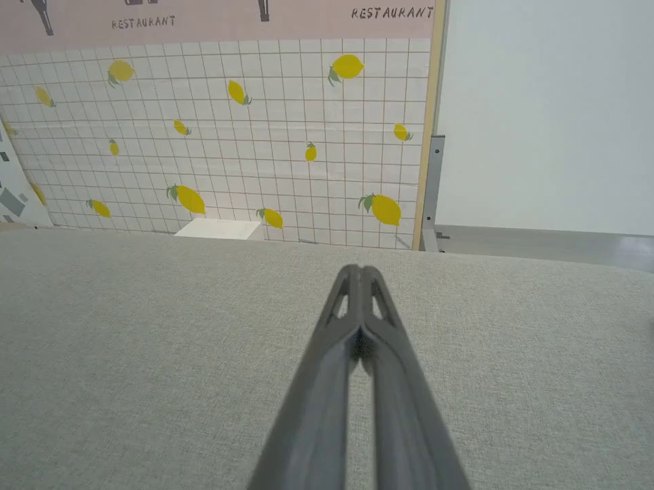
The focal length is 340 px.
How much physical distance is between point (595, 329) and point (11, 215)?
1.72 meters

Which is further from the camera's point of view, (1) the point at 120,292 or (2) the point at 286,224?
(2) the point at 286,224

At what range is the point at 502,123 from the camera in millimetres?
905

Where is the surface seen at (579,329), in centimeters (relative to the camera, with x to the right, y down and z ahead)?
(23.2, 7.8, 29.2)

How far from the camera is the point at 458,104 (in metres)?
0.91

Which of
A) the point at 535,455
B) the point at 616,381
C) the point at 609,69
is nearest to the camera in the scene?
the point at 535,455

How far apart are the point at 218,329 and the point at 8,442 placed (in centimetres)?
15.5

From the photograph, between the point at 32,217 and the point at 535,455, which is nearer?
the point at 535,455

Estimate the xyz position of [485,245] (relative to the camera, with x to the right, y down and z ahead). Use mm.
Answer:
(540, 2, 1113)

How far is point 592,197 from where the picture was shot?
3.115 feet

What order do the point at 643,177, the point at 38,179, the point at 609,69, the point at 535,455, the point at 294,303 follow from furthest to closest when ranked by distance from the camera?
1. the point at 38,179
2. the point at 643,177
3. the point at 609,69
4. the point at 294,303
5. the point at 535,455

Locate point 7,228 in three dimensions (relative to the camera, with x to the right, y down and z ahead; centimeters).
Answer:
(-121.0, -6.3, 130.0)

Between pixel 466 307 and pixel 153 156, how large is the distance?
0.98 metres

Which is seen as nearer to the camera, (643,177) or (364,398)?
(364,398)

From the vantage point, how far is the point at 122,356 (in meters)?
0.29

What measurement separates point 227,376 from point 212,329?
5.9cm

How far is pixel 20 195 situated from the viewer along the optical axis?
119.6 cm

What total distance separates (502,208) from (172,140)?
1.00 m

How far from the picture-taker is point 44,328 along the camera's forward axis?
12.75 inches

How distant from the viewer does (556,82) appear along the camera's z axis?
82.5 centimetres

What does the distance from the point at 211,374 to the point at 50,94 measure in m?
1.12

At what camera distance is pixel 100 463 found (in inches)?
8.41

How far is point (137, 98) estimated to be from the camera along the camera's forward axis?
0.92 metres
